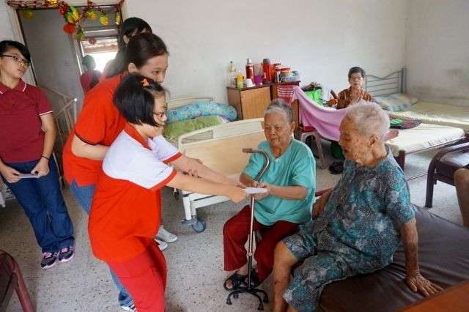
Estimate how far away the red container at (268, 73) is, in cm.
417.2
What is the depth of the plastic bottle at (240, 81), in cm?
394.9
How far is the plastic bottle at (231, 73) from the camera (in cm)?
423.0
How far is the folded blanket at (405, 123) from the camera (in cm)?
352.0
